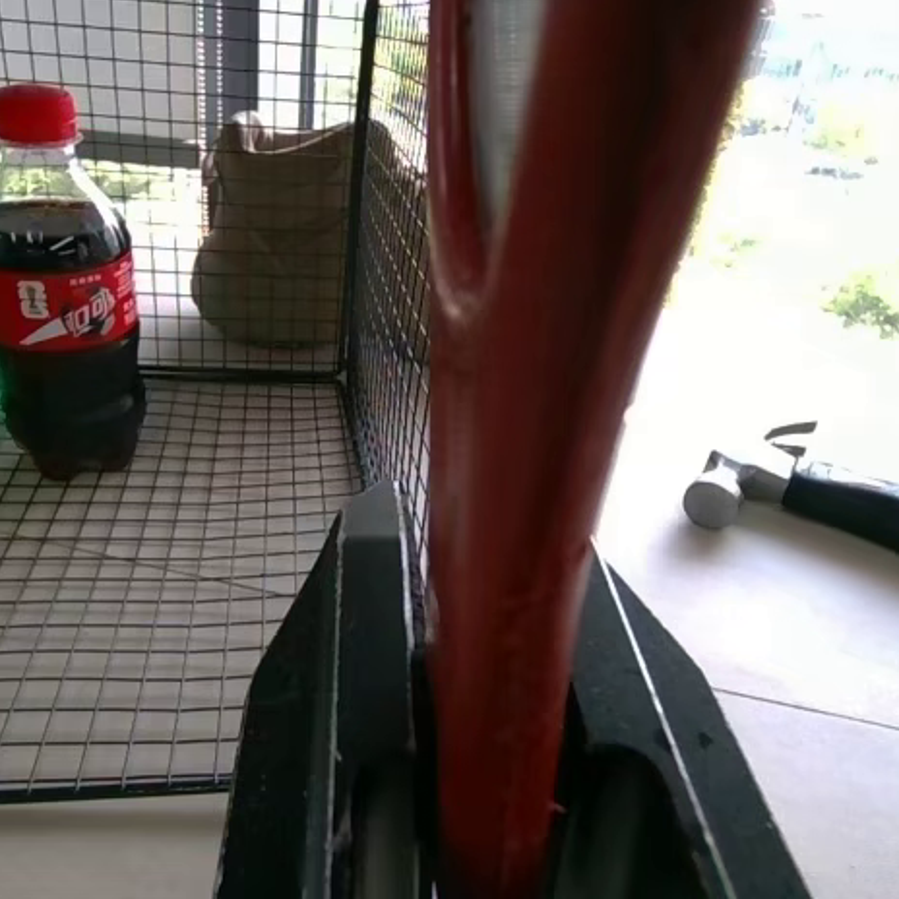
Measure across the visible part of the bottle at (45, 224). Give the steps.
True size ≈ 14.9 cm
Endpoints: (17, 86), (96, 469)
Apparent size = √((96 - 17)² + (469 - 86)²) = 391 px
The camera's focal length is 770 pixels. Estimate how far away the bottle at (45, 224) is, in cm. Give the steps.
Distance from the camera = focal length × true size / apparent size = 770 × 14.9 / 391 = 29.3 cm
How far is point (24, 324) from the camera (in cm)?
28.4
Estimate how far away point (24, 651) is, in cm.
24.9
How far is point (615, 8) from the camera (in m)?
0.039
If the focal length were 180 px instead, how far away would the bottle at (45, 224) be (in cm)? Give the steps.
Distance from the camera = focal length × true size / apparent size = 180 × 14.9 / 391 = 6.9 cm
